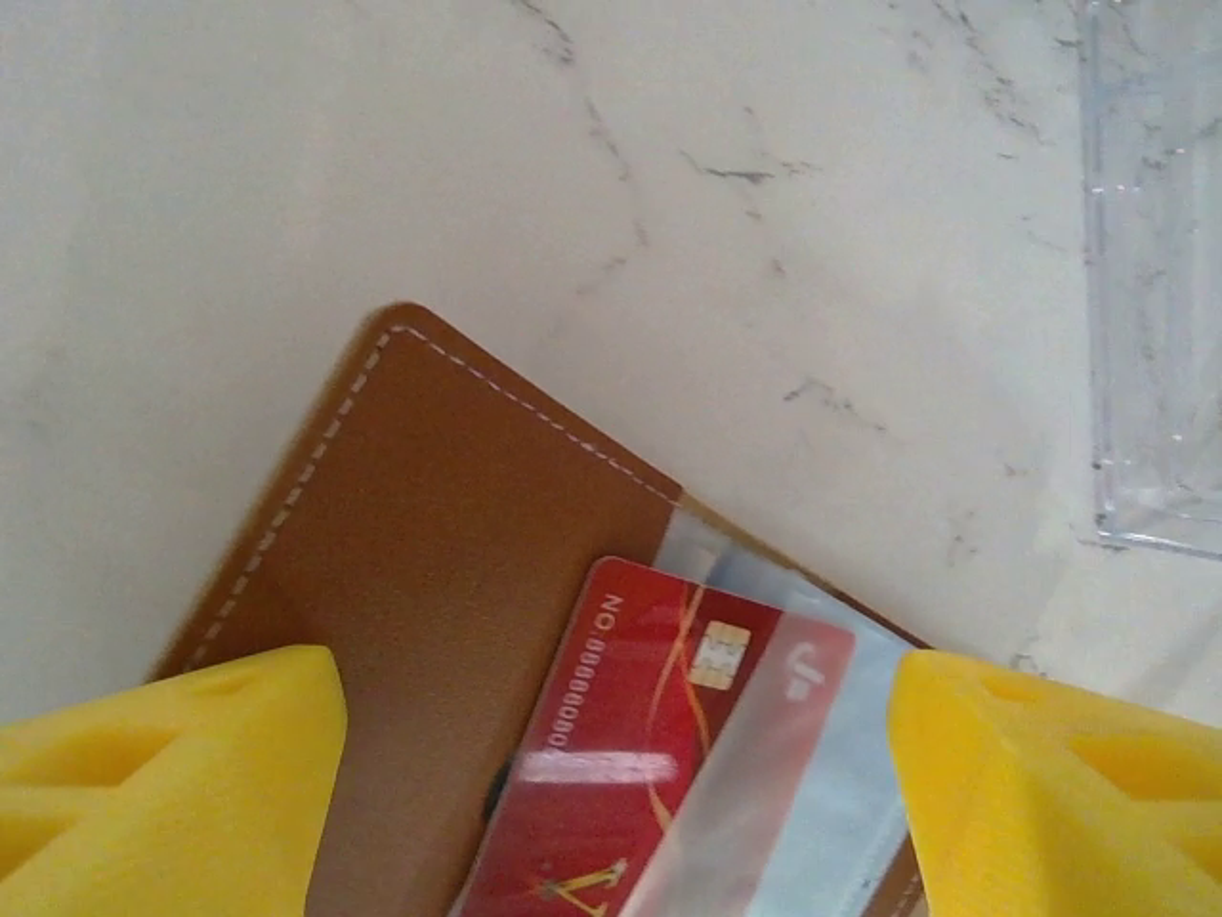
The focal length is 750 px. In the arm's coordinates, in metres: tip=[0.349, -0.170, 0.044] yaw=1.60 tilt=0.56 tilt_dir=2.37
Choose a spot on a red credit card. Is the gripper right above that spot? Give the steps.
Red credit card: at (655, 663)
Where the gripper would land: (545, 615)
Error right in the image ≈ 0.018 m
Error up in the image ≈ -0.009 m
Image right, in the arm's axes = (cos(yaw), sin(yaw)) = (cos(1.60), sin(1.60)) = (-0.029, 1.000)
Image up, in the arm's axes = (-sin(yaw), cos(yaw)) = (-1.000, -0.029)
Move = error right × image right + error up × image up = 0.018 × (-0.029, 1.000) + (-0.009) × (-1.000, -0.029) = (0.008, 0.018) m
New position = tip + move = (0.349, -0.170) + (0.008, 0.018) = (0.357, -0.152) m
Distance to move = √(0.008² + 0.018²) = 0.01970 m
Lined up (within 0.02 m)? 0.01970 < 0.02, so yes
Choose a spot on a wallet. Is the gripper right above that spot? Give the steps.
Wallet: at (422, 539)
Where the gripper would land: (545, 615)
Error right in the image ≈ -0.019 m
Error up in the image ≈ 0.015 m
Image right, in the arm's axes = (cos(yaw), sin(yaw)) = (cos(1.60), sin(1.60)) = (-0.029, 1.000)
Image up, in the arm's axes = (-sin(yaw), cos(yaw)) = (-1.000, -0.029)
Move = error right × image right + error up × image up = -0.019 × (-0.029, 1.000) + 0.015 × (-1.000, -0.029) = (-0.014, -0.019) m
New position = tip + move = (0.349, -0.170) + (-0.014, -0.019) = (0.335, -0.189) m
Distance to move = √((-0.014)² + (-0.019)²) = 0.024 m
Lined up (within 0.02 m)? 0.024 ≥ 0.02, so no
